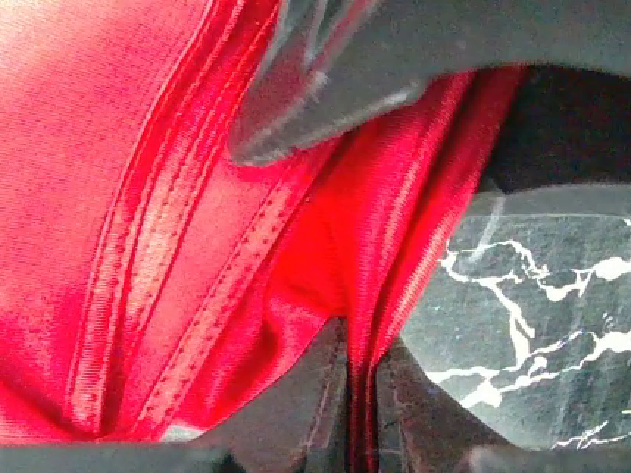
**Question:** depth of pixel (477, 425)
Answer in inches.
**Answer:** about 3.4 inches

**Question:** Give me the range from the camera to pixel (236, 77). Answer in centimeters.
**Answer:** about 15.0 centimeters

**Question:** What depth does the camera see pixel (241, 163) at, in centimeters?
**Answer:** about 14.6 centimeters

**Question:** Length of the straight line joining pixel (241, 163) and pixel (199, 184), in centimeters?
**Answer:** about 1.5 centimeters

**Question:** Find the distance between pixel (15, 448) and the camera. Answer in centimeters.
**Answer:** about 3.5 centimeters

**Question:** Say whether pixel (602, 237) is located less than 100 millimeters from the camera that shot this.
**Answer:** no

